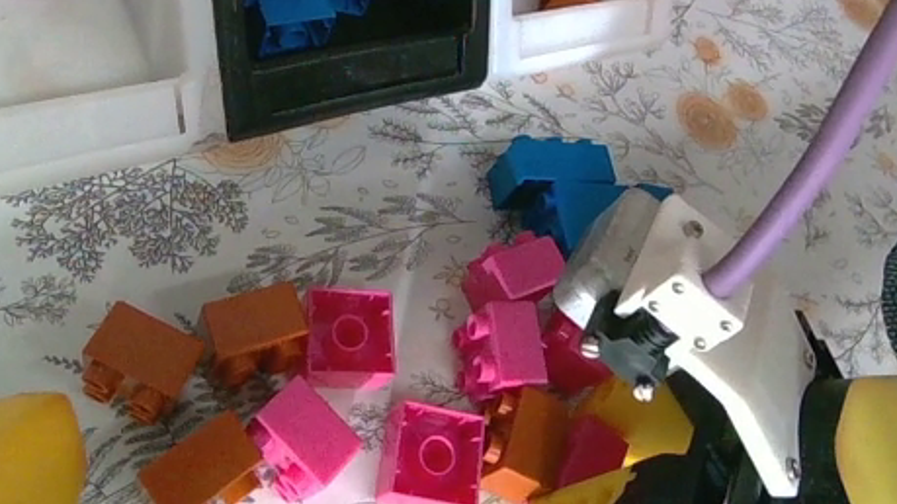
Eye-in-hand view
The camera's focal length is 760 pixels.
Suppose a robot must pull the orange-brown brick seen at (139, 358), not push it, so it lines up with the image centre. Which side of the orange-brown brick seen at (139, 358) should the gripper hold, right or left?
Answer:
right
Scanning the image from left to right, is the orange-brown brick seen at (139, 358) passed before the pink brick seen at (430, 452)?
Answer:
yes
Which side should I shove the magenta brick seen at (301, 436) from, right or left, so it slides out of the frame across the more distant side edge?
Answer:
left
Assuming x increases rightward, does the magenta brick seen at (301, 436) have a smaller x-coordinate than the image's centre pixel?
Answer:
yes
